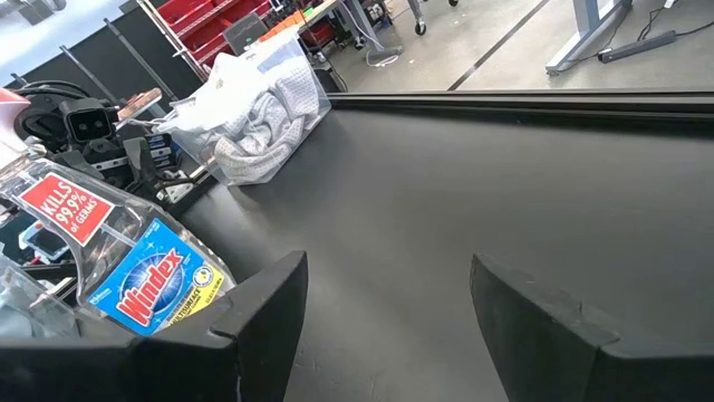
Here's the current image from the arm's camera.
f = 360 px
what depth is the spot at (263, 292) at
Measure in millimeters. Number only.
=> 75
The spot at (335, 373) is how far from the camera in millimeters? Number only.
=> 252
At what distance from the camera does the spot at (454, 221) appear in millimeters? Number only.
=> 302
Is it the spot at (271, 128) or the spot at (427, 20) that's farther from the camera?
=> spot at (427, 20)
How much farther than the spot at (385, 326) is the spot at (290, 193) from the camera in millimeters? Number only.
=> 240
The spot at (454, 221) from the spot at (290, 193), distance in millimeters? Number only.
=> 266
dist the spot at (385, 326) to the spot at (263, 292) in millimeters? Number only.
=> 202
